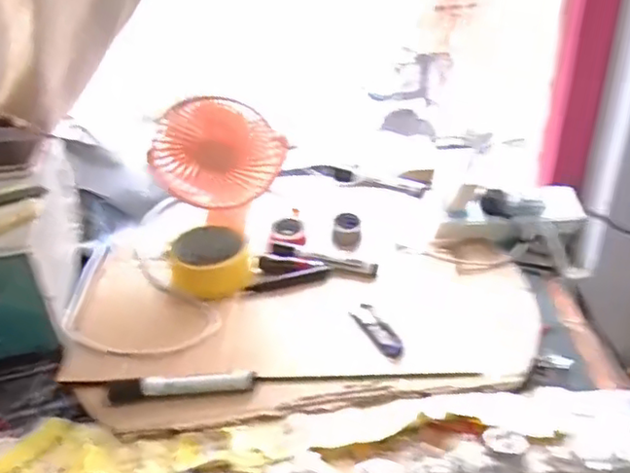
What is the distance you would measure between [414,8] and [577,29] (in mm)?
1732

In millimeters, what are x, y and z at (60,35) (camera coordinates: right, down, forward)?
(-358, -282, 898)

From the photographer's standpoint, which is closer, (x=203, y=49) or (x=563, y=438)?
(x=563, y=438)

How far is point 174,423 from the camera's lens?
0.54 metres

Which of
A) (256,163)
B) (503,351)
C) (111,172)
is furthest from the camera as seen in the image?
(111,172)

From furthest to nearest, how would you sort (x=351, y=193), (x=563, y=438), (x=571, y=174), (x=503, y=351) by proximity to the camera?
(x=571, y=174)
(x=351, y=193)
(x=503, y=351)
(x=563, y=438)

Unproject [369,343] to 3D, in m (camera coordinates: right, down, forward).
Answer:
(0.052, 0.101, 0.606)

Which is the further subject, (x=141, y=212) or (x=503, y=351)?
(x=141, y=212)

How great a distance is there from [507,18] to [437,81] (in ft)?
1.28

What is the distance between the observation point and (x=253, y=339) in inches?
23.91

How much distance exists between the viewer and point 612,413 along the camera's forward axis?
1.744 ft

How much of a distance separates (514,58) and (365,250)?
224.3 centimetres

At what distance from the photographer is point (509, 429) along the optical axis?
50.9 centimetres

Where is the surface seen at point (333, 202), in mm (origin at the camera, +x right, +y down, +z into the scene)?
(24, -43, 809)

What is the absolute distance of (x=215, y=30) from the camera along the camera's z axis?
7.774 feet

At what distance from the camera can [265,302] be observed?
664 mm

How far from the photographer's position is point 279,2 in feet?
8.10

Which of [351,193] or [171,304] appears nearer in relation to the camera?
[171,304]

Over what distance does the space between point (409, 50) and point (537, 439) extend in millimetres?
2458

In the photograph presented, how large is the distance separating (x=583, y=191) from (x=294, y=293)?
0.69 meters

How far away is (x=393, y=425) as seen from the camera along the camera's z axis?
1.729 ft

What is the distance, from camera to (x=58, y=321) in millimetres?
614

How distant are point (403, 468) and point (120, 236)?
18.36 inches
